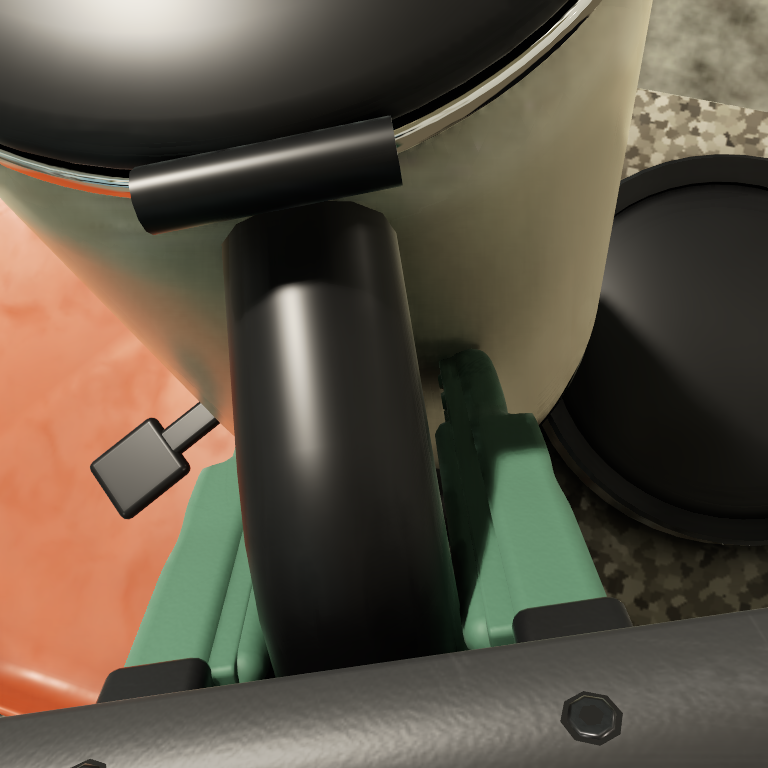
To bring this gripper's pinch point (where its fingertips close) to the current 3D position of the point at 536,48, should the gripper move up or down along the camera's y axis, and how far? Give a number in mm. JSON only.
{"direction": "up", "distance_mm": 46}

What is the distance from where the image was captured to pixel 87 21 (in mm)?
76

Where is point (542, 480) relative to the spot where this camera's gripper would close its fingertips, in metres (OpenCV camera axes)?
(0.024, 0.005, -0.052)

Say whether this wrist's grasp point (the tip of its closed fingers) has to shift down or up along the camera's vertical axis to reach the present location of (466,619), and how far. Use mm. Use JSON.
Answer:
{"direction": "down", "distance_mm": 19}

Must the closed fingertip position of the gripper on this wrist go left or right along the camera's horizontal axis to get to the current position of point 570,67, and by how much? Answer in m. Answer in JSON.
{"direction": "right", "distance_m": 0.024}

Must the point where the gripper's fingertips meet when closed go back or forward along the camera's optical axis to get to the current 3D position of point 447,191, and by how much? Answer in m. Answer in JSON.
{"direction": "back", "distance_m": 0.060}

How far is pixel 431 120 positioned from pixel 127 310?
75mm

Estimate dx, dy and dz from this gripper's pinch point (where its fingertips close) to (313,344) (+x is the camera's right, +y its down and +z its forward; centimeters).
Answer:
(-0.7, -1.3, -7.3)

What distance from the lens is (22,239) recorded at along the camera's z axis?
383 millimetres

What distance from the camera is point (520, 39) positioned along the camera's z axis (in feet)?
0.251

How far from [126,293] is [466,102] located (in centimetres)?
6.7

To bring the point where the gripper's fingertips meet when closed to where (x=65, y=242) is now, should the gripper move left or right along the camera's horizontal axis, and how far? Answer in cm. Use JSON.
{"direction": "left", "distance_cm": 4.7}

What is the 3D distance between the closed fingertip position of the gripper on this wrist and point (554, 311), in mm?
47

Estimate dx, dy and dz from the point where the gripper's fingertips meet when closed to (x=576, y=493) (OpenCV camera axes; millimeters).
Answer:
(91, 43, 178)

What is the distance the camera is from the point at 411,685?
63 millimetres

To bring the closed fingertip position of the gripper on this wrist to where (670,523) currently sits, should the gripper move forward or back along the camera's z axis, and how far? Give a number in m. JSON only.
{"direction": "forward", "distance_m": 0.150}

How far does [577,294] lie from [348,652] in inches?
4.58

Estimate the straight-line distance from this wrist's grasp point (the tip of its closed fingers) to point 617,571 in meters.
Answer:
0.215

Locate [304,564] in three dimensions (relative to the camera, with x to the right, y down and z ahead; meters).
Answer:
(-0.008, 0.019, 0.074)

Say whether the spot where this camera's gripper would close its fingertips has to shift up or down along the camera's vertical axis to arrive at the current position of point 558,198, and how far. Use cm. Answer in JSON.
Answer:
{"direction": "up", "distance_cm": 3.8}
